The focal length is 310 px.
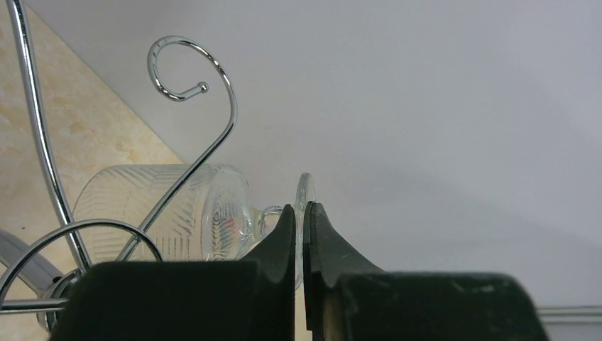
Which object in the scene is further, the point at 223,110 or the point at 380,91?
the point at 223,110

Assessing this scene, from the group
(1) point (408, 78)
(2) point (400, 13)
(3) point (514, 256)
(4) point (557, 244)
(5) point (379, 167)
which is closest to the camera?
(2) point (400, 13)

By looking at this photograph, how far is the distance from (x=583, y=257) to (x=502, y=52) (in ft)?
1.67

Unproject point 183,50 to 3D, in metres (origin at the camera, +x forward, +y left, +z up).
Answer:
(0.416, 0.167, 0.163)

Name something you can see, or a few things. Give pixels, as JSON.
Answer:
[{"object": "wine glass", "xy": [163, 214]}]

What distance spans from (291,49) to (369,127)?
16.3 cm

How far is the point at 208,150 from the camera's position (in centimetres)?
50.6

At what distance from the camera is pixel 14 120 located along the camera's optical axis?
1.171 ft

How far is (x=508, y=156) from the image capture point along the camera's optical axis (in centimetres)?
46.4

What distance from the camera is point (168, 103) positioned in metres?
0.48

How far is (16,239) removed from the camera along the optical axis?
0.33m

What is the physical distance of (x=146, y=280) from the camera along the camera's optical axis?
3.3cm

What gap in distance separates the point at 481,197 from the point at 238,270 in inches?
23.30

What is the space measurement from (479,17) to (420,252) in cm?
49.6

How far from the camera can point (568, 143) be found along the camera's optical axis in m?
0.43

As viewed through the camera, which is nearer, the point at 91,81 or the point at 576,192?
the point at 91,81

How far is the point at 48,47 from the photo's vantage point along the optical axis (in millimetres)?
408

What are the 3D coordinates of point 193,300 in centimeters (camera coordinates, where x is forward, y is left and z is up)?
(3.1, 1.1, -1.3)
